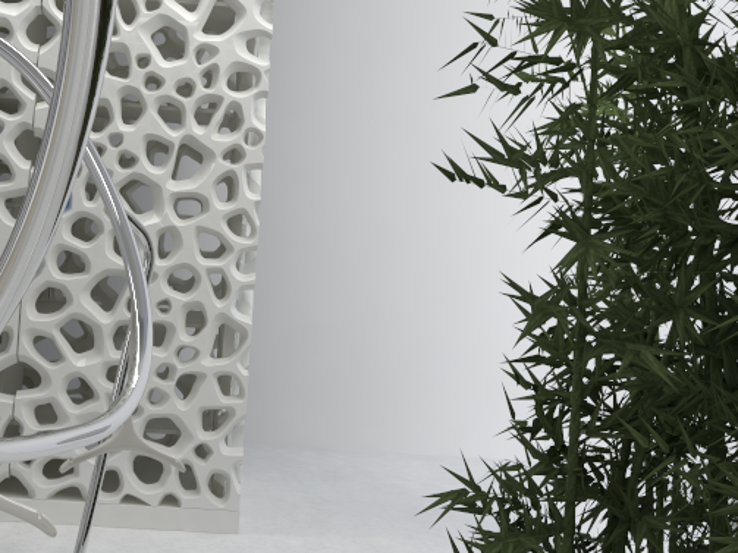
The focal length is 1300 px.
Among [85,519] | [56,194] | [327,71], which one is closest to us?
[56,194]

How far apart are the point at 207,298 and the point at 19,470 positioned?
3.58 ft

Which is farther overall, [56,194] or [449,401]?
[449,401]

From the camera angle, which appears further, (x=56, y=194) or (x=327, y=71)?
(x=327, y=71)

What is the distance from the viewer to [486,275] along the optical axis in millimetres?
8077

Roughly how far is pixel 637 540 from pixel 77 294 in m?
3.24

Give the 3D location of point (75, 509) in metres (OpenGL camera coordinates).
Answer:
(-1.26, -1.00, -5.57)

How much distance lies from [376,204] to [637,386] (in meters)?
5.19

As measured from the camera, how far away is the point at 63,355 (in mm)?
5547

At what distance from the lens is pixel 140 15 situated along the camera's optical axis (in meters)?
5.51

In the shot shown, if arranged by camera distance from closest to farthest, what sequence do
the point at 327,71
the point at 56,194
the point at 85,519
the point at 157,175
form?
1. the point at 56,194
2. the point at 85,519
3. the point at 157,175
4. the point at 327,71

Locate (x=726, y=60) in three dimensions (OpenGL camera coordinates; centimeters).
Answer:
(83, 50, -307)

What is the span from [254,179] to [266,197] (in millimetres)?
2108

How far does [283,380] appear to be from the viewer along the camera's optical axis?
7.94 meters

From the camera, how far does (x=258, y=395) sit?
312 inches

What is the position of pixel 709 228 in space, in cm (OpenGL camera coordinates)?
(71, 10, -278)

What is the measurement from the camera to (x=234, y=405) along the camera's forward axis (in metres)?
5.64

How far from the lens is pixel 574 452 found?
303 cm

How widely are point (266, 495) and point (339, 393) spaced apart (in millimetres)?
1560

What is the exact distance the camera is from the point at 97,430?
3.42 m

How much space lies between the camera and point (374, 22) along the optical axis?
7.91 m

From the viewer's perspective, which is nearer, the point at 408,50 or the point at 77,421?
the point at 77,421

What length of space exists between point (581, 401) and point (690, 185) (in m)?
0.55
